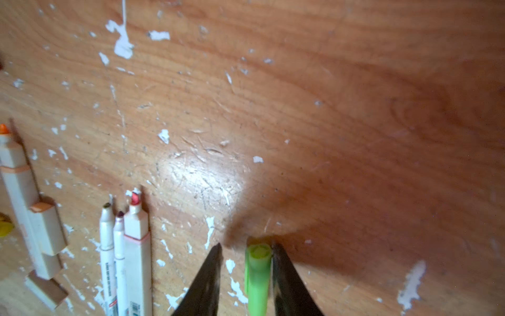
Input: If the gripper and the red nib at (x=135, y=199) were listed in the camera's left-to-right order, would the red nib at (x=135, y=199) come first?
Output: Yes
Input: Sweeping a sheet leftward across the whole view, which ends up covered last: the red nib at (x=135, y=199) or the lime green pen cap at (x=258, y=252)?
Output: The red nib
